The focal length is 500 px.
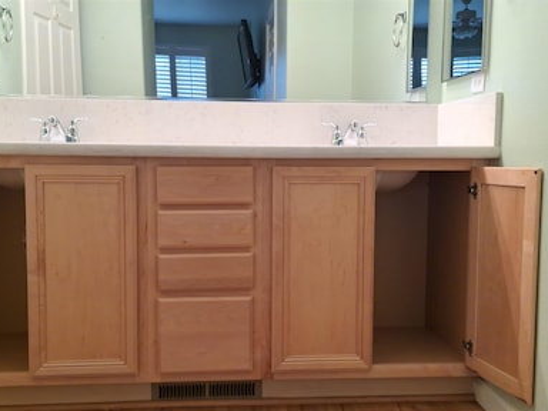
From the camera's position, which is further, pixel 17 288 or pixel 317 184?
pixel 17 288

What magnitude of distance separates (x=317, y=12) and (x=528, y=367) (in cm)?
159

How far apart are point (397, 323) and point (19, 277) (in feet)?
5.24

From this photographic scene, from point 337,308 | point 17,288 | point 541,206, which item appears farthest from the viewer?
point 17,288

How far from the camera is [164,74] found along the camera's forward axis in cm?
207

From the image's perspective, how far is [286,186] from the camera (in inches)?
61.6

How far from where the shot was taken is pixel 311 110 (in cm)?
211

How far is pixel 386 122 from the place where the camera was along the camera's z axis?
2135 mm

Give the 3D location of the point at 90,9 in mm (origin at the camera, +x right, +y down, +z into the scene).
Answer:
(-761, -813, 2047)

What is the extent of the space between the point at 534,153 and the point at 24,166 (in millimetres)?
1483

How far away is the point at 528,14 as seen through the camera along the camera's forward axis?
146 cm

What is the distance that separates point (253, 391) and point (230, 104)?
1128mm

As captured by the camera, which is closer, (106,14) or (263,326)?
(263,326)

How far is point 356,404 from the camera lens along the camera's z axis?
5.61 feet

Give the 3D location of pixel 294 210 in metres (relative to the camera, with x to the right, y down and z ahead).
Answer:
(0.06, 0.02, 1.57)

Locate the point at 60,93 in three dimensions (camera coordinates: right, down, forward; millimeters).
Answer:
(-873, -458, 2016)

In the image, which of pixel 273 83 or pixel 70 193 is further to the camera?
pixel 273 83

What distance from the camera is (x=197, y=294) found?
1.56 m

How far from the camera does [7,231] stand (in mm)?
1996

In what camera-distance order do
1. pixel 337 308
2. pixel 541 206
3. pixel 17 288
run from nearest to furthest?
pixel 541 206 < pixel 337 308 < pixel 17 288

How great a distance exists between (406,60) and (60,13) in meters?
1.48

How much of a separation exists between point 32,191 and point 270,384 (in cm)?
98

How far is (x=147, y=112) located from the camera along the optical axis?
2019mm
